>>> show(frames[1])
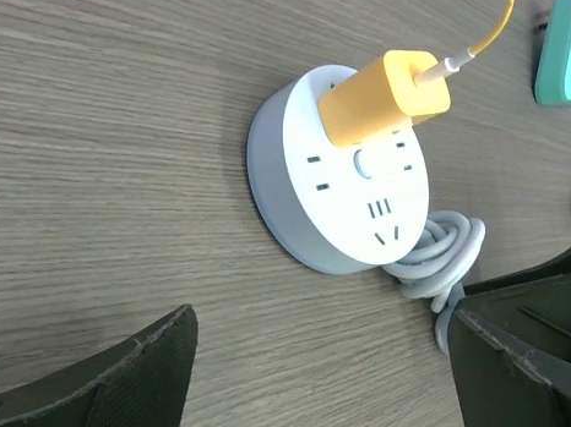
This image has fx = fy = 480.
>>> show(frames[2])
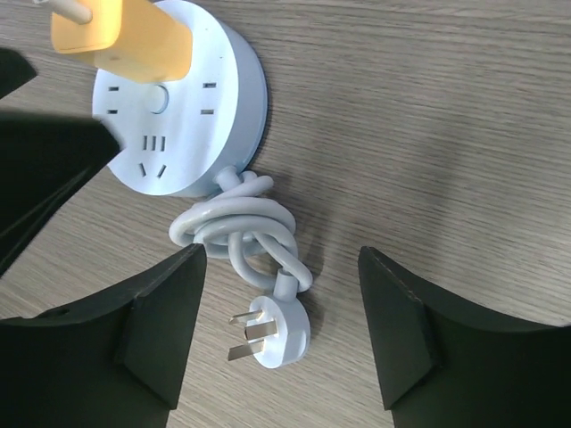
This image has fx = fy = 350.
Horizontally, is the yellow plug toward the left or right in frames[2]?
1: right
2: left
2
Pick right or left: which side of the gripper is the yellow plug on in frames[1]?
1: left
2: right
2
